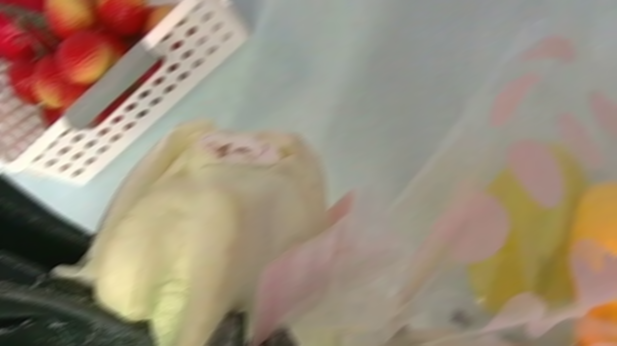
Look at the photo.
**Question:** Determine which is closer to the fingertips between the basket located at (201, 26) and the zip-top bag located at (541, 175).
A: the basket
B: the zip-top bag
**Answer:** B

